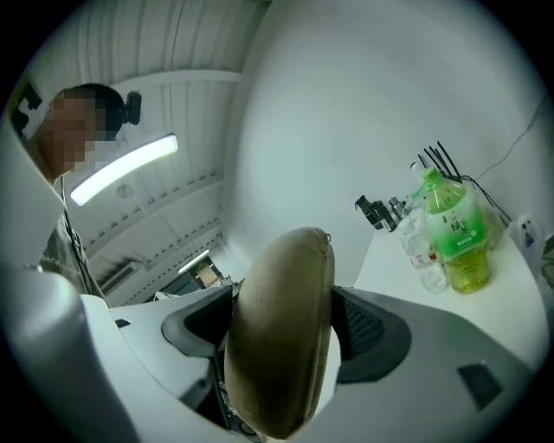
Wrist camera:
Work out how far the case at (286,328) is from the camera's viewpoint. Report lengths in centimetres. Maybe 7.1 centimetres.
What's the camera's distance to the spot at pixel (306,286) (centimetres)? Its depth is about 8.6 centimetres.
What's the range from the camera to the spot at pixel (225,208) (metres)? Roughly 2.881 metres from the viewpoint.
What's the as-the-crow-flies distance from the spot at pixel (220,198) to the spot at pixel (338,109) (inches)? Straight line: 109.9 inches.
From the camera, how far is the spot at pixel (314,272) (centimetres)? The camera is 9.3 centimetres from the spot at pixel (314,272).
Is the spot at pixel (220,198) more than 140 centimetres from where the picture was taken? yes
